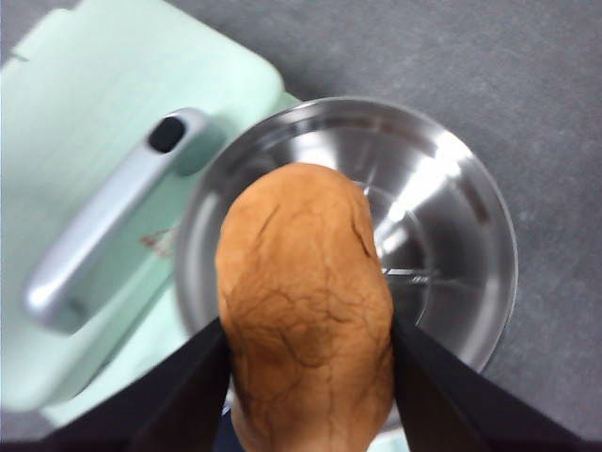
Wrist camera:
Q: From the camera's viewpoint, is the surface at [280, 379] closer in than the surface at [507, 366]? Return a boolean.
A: True
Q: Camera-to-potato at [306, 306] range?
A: ~4.2 inches.
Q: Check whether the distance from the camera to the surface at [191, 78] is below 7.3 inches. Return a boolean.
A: False
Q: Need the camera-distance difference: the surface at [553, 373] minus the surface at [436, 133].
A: ~4.3 inches.
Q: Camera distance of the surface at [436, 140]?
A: ~8.1 inches.
